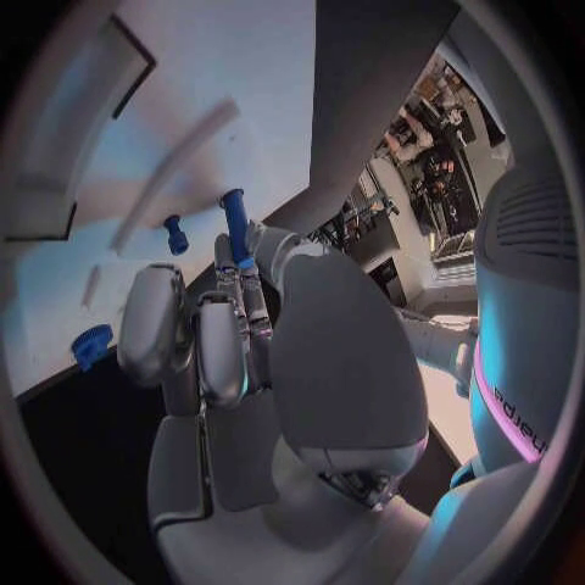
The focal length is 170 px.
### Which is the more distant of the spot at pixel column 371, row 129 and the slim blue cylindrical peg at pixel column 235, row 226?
The spot at pixel column 371, row 129.

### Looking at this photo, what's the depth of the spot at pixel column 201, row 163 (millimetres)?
Approx. 77 millimetres.

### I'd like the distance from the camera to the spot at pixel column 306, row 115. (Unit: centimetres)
Approx. 9.2 centimetres.

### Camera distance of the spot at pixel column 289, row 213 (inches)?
Approx. 10.8 inches.

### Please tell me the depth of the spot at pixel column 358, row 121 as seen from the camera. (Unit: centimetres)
Approx. 12.7 centimetres.

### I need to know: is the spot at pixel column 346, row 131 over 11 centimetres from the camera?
Yes.

